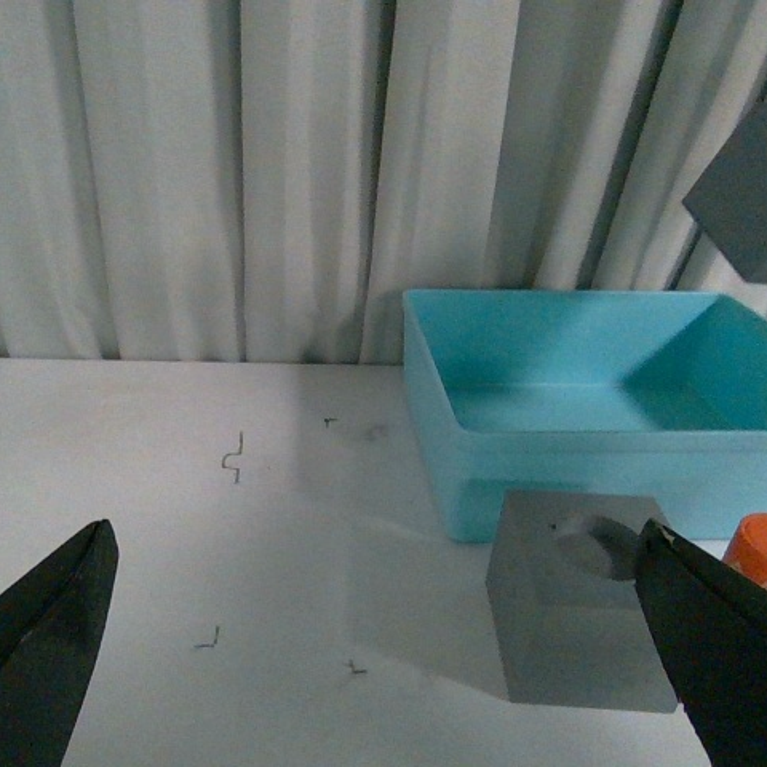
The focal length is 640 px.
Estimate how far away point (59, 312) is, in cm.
63.6
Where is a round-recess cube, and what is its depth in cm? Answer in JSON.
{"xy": [579, 614], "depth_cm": 31.2}
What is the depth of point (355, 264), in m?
0.61
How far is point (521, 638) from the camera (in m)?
0.34
